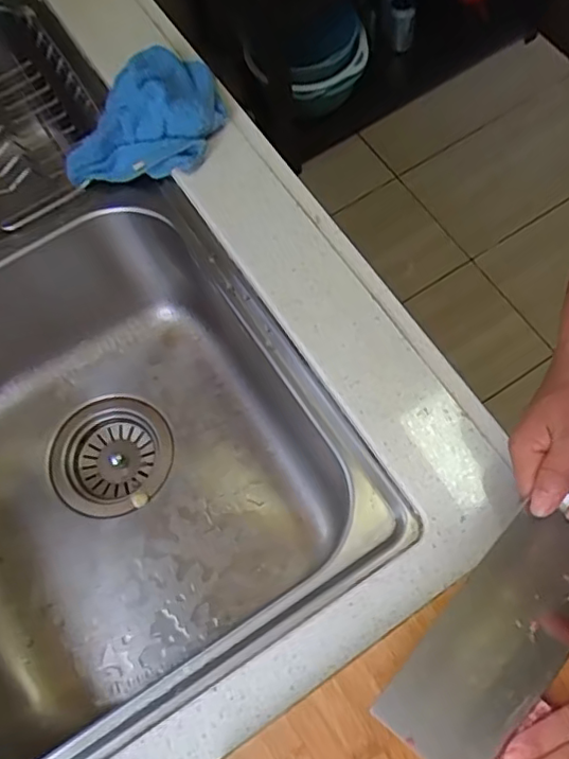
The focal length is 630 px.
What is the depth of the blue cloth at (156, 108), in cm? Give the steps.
Opposite edges: (166, 48), (80, 186)
True size: about 16.2 cm
Size in the image = sqrt((166 - 80)^2 + (186 - 48)^2) = 163 px
Depth = focal length * true size / size in the image = 630 * 16.2 / 163 = 62.6 cm
